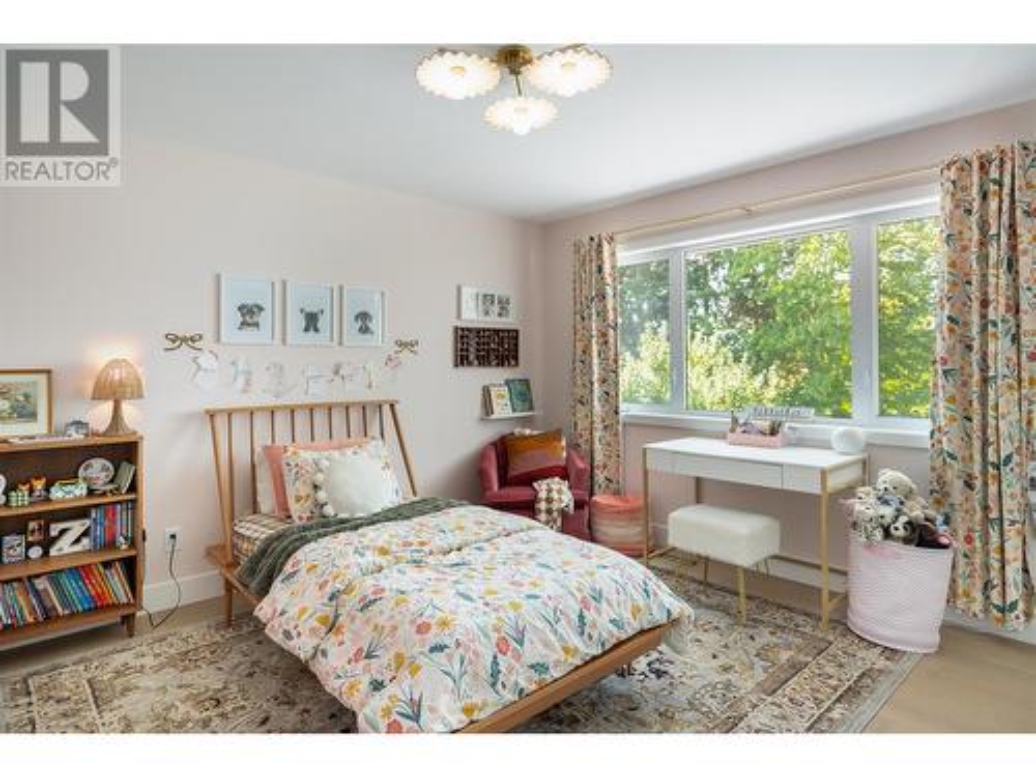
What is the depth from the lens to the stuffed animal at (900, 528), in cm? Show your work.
Edge pixels: (902, 513), (902, 543)
Actual span parallel to the image plane: about 13.3 cm
Span in pixels = 543 - 513 = 30 px
Focal length: about 570 px
Distance = focal length * actual span / span in pixels = 570 * 13.3 / 30 = 252.7 cm
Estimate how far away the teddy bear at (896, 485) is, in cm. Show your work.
Edge pixels: (876, 478), (918, 493)
Actual span parallel to the image plane: about 21.1 cm
Span in pixels = sqrt((918 - 876)^2 + (493 - 478)^2) = 45 px
Distance = focal length * actual span / span in pixels = 570 * 21.1 / 45 = 267.3 cm
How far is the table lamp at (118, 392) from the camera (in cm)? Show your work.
Edge pixels: (130, 360), (104, 433)
Actual span parallel to the image plane: about 35.7 cm
Span in pixels = sqrt((130 - 104)^2 + (433 - 360)^2) = 77 px
Distance = focal length * actual span / span in pixels = 570 * 35.7 / 77 = 264.3 cm
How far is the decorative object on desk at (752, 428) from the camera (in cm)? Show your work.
Edge pixels: (728, 428), (785, 428)
Actual span parallel to the image plane: about 32.9 cm
Span in pixels = 785 - 728 = 57 px
Distance = focal length * actual span / span in pixels = 570 * 32.9 / 57 = 329.0 cm
